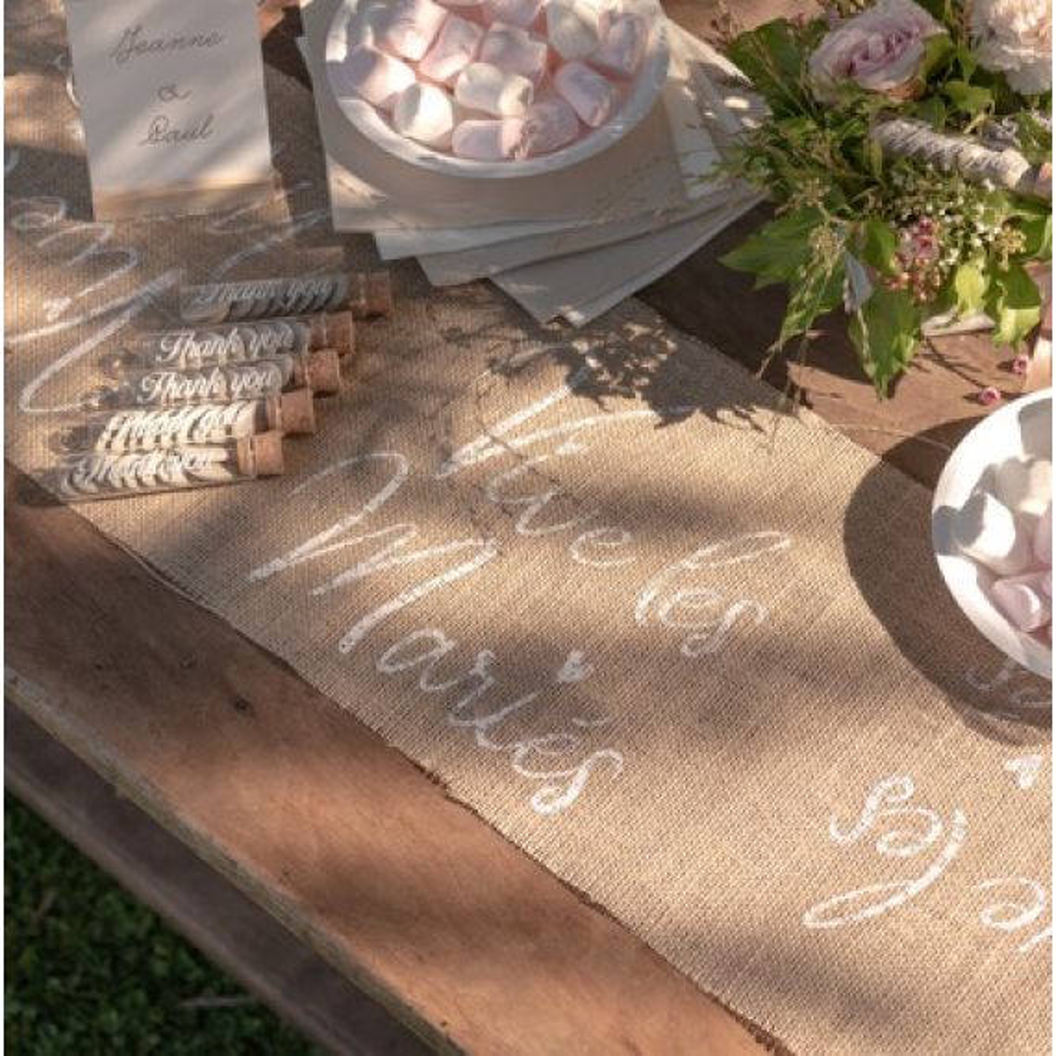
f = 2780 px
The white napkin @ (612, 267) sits 1.58 m from the camera.
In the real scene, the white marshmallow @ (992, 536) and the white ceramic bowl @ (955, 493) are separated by 0.05 m, point to point.
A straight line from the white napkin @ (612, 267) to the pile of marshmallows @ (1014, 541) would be 0.31 m long.
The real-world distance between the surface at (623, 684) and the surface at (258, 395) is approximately 0.26 m.
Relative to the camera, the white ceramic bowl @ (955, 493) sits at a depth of 1.44 m.
